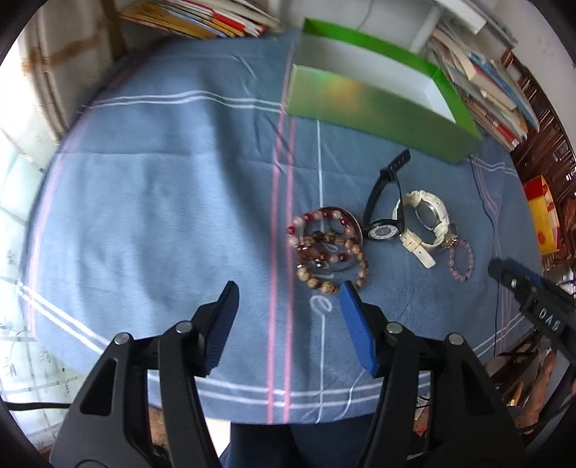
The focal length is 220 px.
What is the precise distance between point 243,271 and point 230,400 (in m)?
0.120

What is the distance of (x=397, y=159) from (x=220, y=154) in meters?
0.193

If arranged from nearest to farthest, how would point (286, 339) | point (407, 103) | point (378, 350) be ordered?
point (378, 350) → point (286, 339) → point (407, 103)

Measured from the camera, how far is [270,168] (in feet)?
0.719

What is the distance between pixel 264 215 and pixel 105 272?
17.3 centimetres

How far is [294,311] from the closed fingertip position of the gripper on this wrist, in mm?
60

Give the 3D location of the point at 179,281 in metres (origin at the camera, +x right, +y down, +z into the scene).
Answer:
(-0.095, 0.046, 0.172)

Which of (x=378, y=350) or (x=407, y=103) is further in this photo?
(x=407, y=103)

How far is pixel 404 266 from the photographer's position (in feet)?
0.678

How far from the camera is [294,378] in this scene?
159 mm

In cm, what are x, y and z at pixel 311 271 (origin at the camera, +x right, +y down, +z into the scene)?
(1.9, 3.6, 18.4)

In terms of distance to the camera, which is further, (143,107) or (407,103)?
(143,107)

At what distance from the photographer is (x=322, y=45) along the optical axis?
0.289 metres

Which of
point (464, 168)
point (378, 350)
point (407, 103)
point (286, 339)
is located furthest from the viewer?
point (464, 168)

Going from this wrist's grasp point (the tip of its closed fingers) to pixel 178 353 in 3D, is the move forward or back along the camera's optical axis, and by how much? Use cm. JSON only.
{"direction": "back", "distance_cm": 7.5}

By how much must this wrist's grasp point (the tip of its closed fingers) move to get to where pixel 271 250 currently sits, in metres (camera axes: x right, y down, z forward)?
(-0.014, -0.016, 0.062)

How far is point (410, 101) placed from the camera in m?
0.188

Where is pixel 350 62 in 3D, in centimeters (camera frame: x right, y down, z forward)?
(11.5, -30.5, 31.1)

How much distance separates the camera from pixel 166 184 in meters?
0.198

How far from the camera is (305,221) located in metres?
0.201

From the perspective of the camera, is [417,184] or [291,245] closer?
[291,245]

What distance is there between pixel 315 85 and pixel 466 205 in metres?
0.270

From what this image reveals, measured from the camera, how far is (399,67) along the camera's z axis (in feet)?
0.983

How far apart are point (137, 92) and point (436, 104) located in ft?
1.714

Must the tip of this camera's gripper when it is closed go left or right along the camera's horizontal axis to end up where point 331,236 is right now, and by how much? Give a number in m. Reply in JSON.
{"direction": "right", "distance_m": 0.040}

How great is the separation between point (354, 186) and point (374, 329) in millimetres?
180

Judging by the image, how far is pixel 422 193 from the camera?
0.204 m
